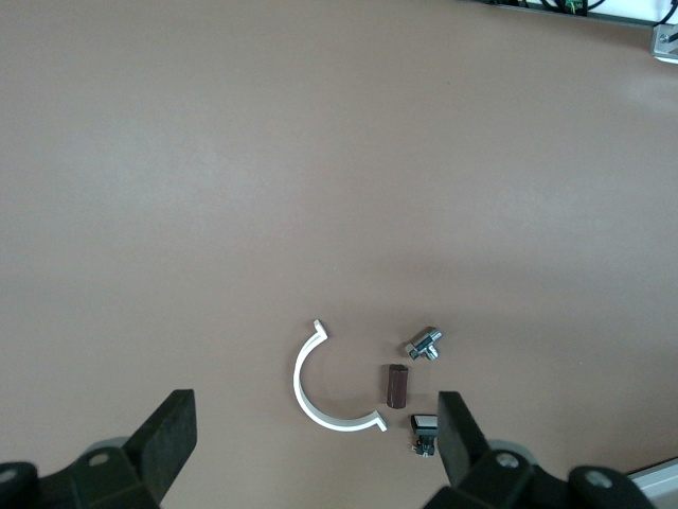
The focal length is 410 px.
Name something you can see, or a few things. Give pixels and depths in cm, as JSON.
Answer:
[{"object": "black switch", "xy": [422, 429], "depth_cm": 62.8}]

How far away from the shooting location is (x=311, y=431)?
64.3 centimetres

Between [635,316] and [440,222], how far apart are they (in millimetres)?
358

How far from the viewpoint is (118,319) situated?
23.91 inches

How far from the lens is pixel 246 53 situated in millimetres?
579

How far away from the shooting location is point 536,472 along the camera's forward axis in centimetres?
10.5

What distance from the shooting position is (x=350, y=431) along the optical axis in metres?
0.646

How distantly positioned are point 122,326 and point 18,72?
0.379 m

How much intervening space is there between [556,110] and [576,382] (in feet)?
1.411

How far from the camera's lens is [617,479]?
0.094m

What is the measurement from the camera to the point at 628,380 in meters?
0.667

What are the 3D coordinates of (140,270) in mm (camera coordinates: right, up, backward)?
(-297, -18, -602)

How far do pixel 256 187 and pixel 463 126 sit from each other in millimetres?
318

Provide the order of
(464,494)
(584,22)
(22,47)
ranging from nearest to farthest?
(464,494), (22,47), (584,22)

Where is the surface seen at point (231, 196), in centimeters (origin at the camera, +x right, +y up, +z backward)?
(-16.2, 9.1, -59.9)

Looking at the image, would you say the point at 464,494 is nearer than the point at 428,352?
Yes

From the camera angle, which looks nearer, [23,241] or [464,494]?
[464,494]

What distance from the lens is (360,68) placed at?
0.591 meters
